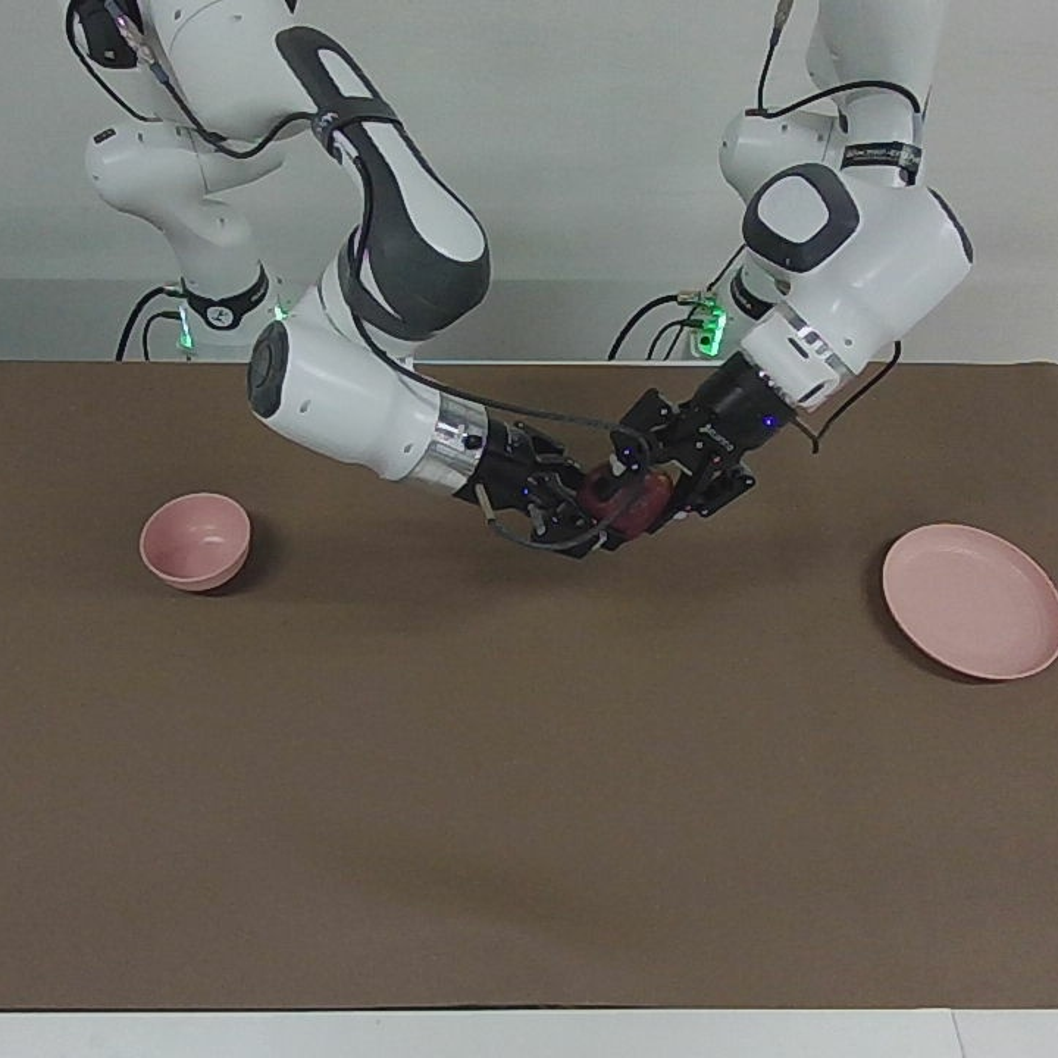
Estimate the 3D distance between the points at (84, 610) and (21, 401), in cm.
35.7
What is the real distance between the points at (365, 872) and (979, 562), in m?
0.769
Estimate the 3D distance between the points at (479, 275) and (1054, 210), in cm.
169.5
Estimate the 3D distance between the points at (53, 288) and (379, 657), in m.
1.401
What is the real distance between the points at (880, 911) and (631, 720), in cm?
28.1
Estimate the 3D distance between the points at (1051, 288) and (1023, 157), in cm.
37.6
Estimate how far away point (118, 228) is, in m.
1.810
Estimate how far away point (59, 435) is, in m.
1.153
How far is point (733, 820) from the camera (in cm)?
87.5
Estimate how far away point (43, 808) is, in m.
0.872
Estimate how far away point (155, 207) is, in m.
1.135
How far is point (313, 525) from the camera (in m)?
1.078
